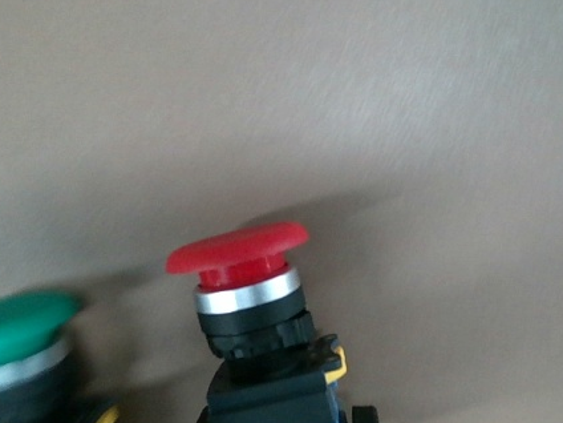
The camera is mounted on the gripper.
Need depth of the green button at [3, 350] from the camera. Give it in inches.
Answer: 5.8
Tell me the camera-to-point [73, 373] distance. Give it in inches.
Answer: 6.5
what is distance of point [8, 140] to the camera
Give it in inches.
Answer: 6.6
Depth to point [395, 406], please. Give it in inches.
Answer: 6.7
